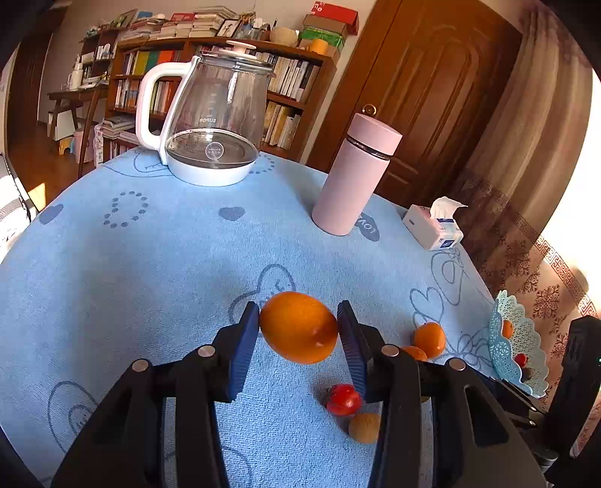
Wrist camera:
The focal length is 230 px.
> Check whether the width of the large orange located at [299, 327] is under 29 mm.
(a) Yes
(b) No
(b)
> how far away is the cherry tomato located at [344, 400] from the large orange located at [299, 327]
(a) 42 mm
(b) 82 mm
(b)
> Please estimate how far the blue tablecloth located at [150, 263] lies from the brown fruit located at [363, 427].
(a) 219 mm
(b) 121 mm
(a)
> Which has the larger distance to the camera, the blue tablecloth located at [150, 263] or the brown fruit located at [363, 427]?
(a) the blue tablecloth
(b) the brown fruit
(a)
